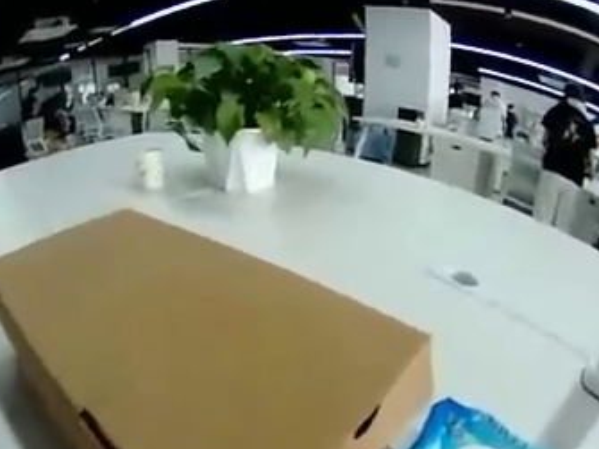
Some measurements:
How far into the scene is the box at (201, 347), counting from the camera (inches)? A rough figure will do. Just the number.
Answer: 5
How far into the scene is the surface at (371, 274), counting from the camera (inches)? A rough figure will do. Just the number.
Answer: 18
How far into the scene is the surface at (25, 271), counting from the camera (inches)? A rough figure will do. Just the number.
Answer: 8
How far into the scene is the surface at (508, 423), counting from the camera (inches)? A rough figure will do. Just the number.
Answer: 10
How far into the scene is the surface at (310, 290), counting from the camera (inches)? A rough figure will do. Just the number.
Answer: 7
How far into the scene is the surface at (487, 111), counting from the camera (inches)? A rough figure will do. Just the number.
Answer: 188
